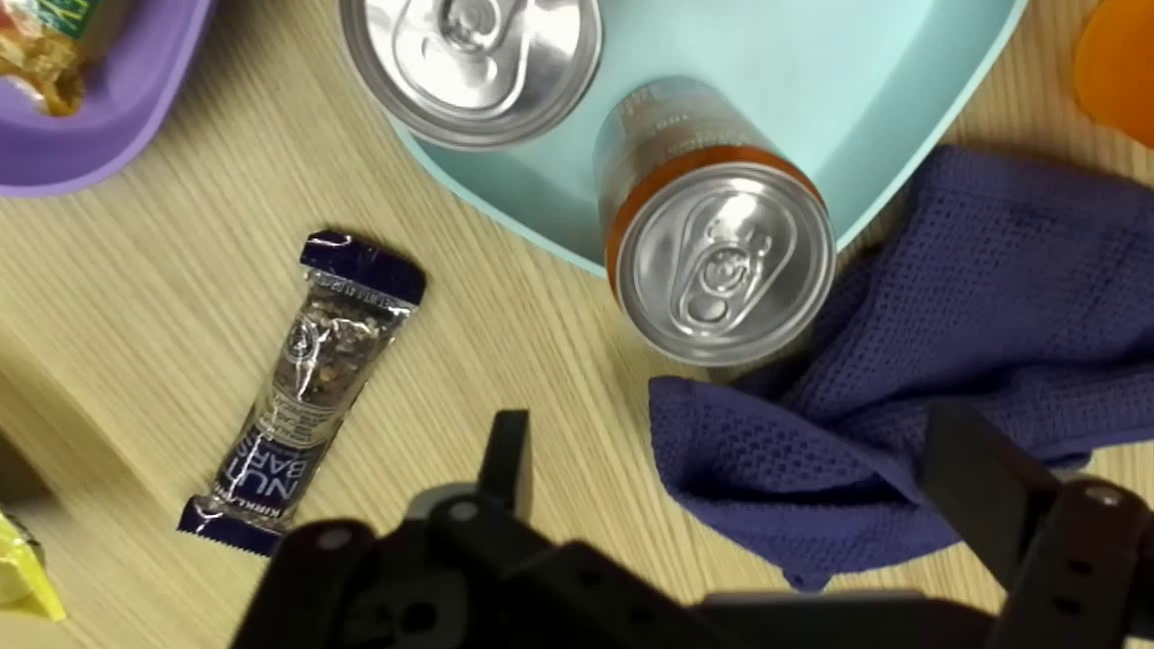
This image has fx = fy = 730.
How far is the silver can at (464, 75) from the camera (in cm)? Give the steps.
Real span ≈ 5.0 cm
Edges: (361, 75), (593, 75)
Span in the image = 593 - 361 = 232 px
Distance from the camera = focal length · real span / span in the image = 730 · 5.0 / 232 = 15.7 cm
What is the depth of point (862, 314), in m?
0.270
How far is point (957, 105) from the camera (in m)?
0.239
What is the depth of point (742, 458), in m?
0.282
